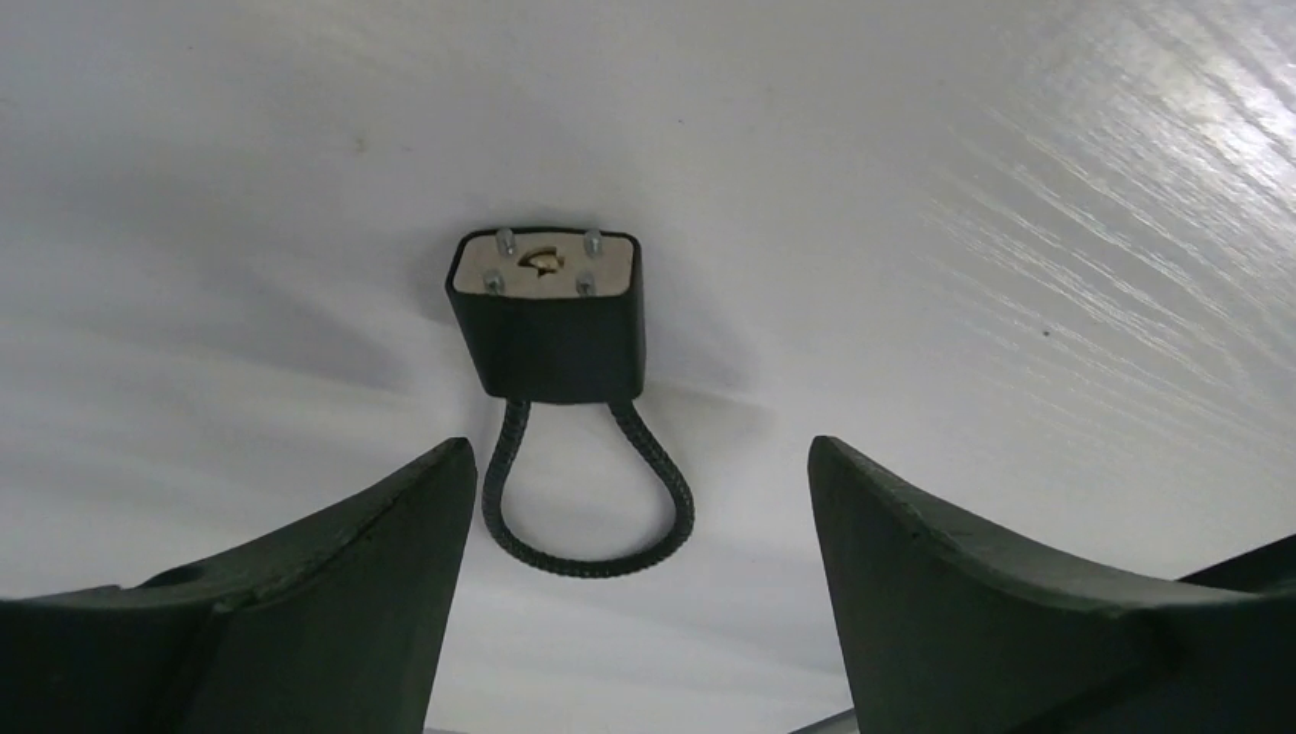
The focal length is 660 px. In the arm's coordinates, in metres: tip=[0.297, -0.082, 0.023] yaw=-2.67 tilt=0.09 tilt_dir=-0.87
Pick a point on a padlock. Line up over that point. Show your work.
Padlock: at (550, 315)
Where the gripper would land: (643, 413)
Gap right in the image ~ -0.016 m
Gap up in the image ~ 0.044 m
Image right, in the arm's axes = (cos(yaw), sin(yaw)) = (cos(-2.67), sin(-2.67)) = (-0.891, -0.454)
Image up, in the arm's axes = (-sin(yaw), cos(yaw)) = (0.454, -0.891)
Move = gap right * image right + gap up * image up = -0.016 * (-0.891, -0.454) + 0.044 * (0.454, -0.891) = (0.034, -0.032) m
New position = tip + move = (0.297, -0.082) + (0.034, -0.032) = (0.331, -0.114) m
Distance to move = sqrt(0.034**2 + (-0.032)**2) = 0.047 m
Lined up before the move (within 0.02 m)? 0.047 >= 0.02, so no
